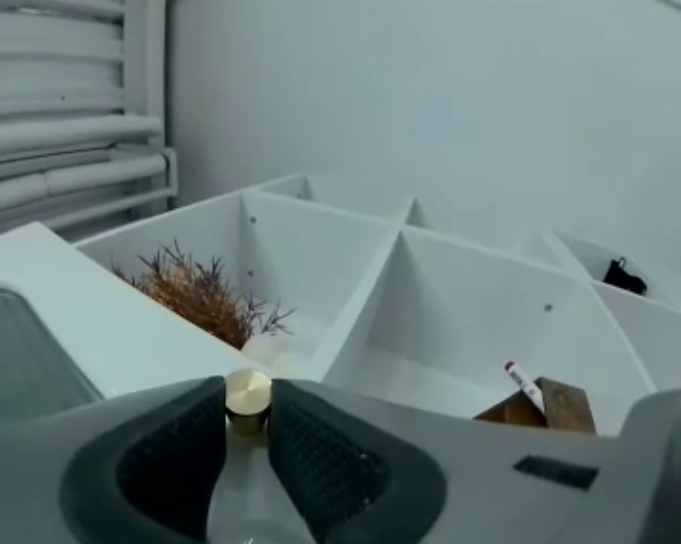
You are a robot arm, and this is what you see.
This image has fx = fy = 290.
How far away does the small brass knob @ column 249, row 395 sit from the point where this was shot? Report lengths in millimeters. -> 106 mm
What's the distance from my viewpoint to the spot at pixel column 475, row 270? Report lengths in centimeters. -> 48 cm
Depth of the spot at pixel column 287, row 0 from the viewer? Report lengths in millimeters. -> 731 mm
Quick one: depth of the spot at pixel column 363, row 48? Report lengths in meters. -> 0.75 m
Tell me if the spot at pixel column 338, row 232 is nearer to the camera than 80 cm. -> Yes
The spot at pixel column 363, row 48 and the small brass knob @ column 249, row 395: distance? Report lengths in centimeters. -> 98 cm
